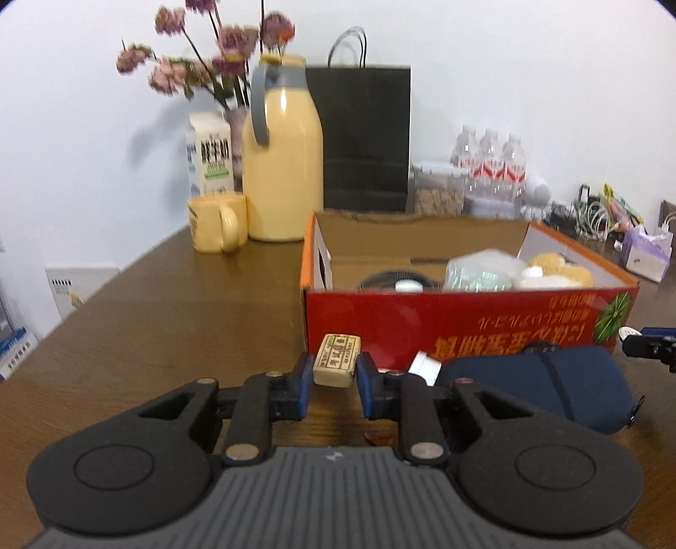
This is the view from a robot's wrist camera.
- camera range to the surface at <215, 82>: 51.2 centimetres
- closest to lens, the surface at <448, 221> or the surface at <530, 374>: the surface at <530, 374>
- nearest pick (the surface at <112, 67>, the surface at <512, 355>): the surface at <512, 355>
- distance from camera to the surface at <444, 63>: 58.8 centimetres
